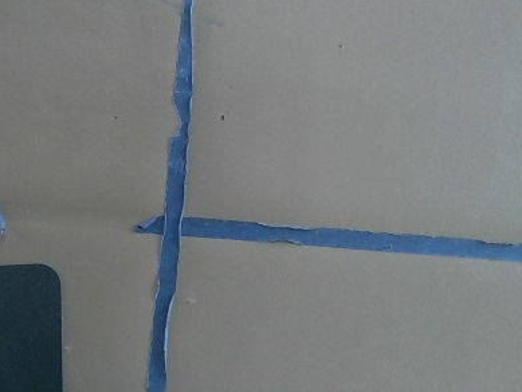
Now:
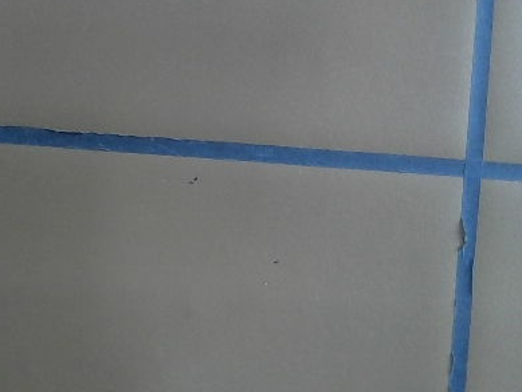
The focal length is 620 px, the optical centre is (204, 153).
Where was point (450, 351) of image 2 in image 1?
out of view
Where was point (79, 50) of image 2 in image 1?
[506, 158]
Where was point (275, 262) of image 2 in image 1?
out of view
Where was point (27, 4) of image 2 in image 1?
[454, 112]
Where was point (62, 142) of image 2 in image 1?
[492, 254]
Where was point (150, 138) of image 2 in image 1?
out of view
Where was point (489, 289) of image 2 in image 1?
out of view
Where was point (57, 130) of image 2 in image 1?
[486, 242]
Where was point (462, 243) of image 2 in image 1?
out of view
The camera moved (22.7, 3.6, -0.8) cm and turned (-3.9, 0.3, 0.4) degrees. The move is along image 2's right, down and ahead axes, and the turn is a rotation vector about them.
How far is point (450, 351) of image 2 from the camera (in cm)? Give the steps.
Same point in image 1: out of view, so can't triangulate
Estimated depth ≈ 35.4 cm
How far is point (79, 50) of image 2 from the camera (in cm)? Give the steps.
Same point in image 1: (506, 158)
Lens distortion: small
Corrected for the turn = (506, 158) rotated by (3.9, -0.3, -0.4) degrees = (502, 114)
Shift in x = 502 − 79 = 423 px
Pixels from centre = 502 − 204 = 298 px
Depth = (focal length × move right − pixels from centre × move ahead) / shift = (620 × 22.7 − 298 × (-0.8)) / 423 = (14074 − (-238.4)) / 423 = 14312.4 / 423 = 33.8 cm
